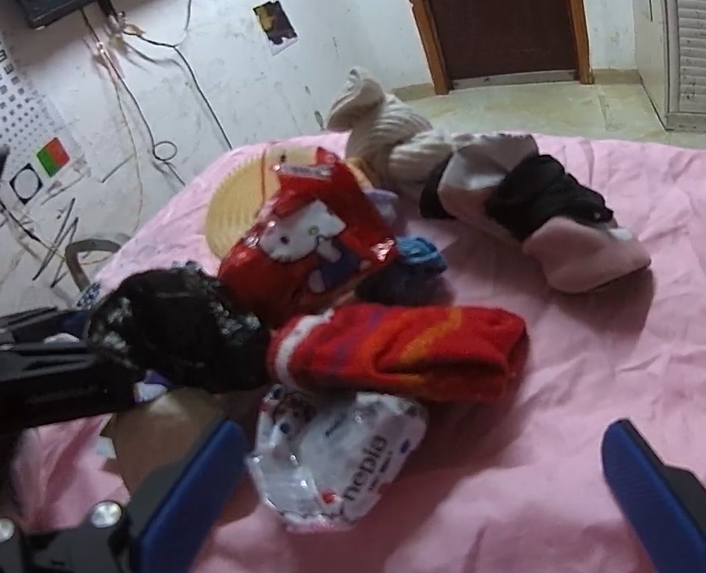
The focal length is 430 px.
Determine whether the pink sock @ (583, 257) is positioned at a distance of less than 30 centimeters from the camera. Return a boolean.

True

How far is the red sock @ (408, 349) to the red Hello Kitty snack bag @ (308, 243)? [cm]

Approx. 6 centimeters

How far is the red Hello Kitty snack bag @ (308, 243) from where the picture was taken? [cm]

Approx. 16 centimeters

